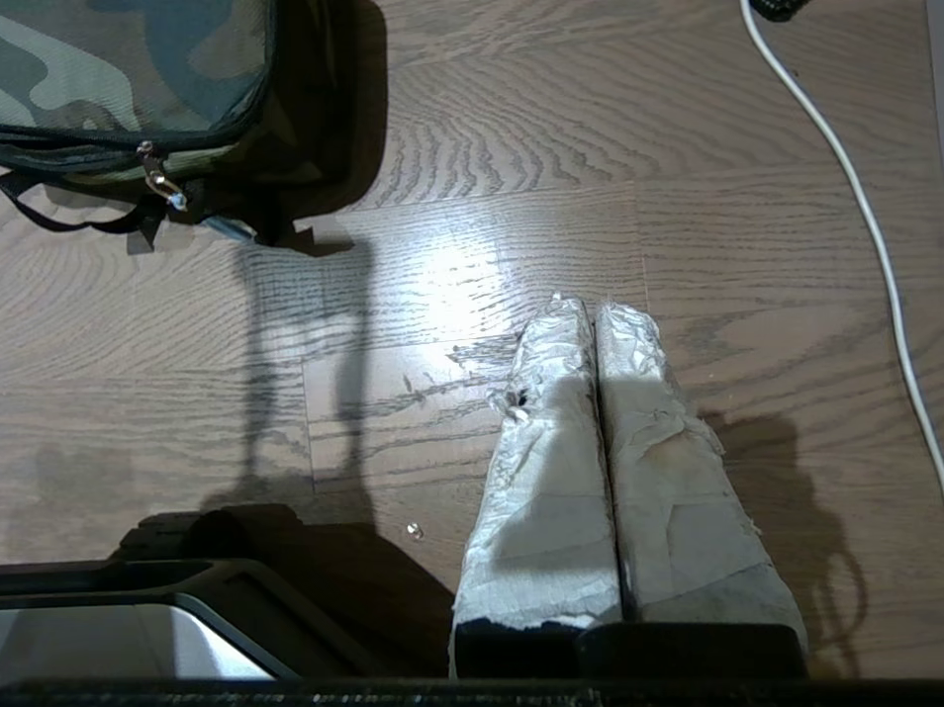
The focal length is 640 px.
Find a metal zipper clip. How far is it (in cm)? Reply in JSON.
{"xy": [160, 184], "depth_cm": 46.7}
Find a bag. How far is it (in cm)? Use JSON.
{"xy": [151, 102], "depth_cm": 43.9}
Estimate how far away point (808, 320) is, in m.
0.570
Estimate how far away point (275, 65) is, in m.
0.441
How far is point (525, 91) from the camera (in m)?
0.590
